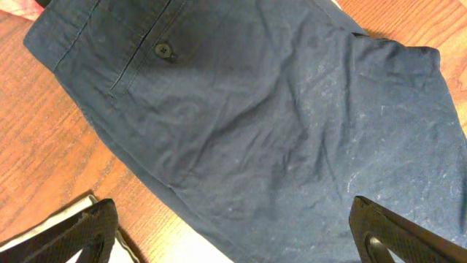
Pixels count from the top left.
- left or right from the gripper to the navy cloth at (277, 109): right
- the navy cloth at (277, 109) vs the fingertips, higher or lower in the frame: higher
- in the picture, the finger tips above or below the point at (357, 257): above
